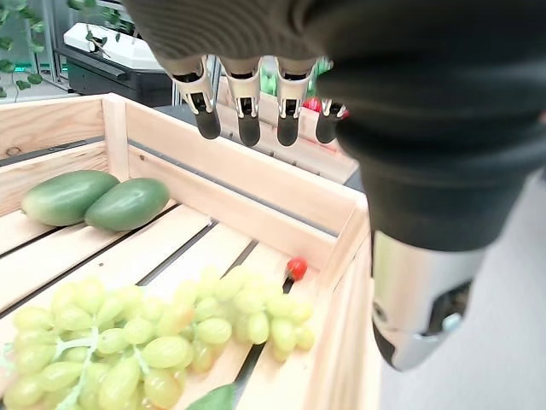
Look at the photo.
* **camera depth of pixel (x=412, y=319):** 8.0 cm
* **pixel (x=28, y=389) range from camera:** 17.4 cm
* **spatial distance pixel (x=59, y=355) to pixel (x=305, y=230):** 26.1 cm
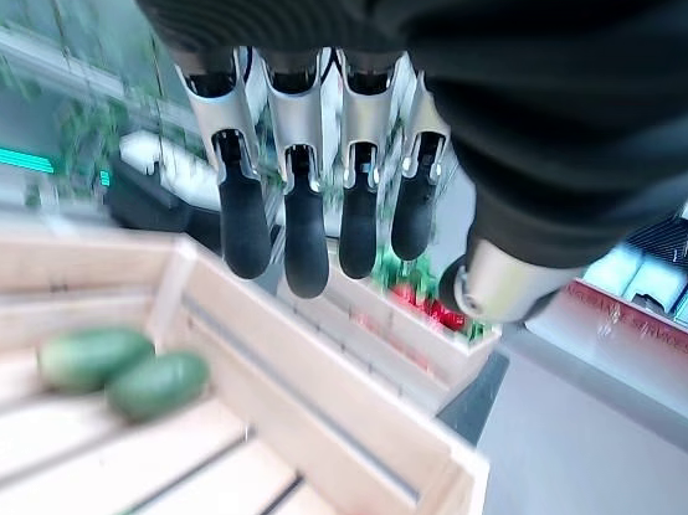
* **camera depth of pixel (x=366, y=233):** 16.9 cm
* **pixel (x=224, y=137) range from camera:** 13.3 cm
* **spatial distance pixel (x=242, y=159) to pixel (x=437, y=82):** 8.5 cm
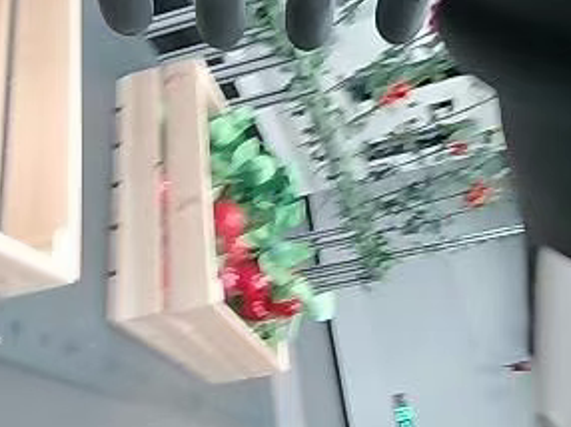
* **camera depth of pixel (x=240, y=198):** 85.8 cm
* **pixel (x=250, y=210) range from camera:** 87.3 cm
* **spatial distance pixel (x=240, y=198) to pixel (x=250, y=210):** 2.6 cm
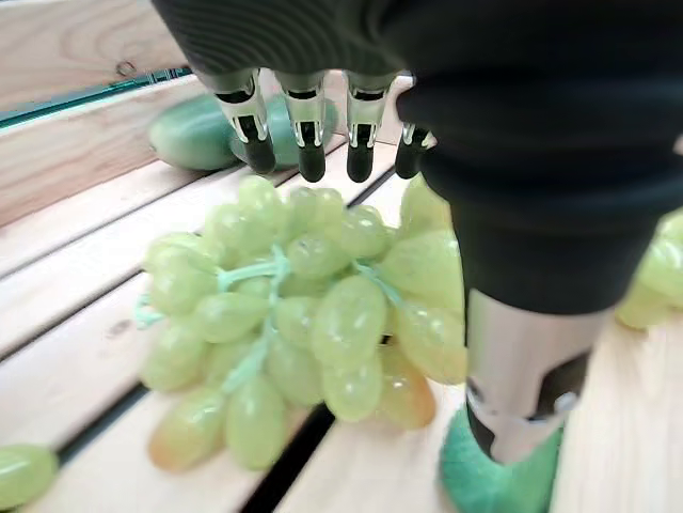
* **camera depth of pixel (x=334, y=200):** 16.4 cm
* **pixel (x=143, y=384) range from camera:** 15.0 cm
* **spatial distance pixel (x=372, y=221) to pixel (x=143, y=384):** 12.6 cm
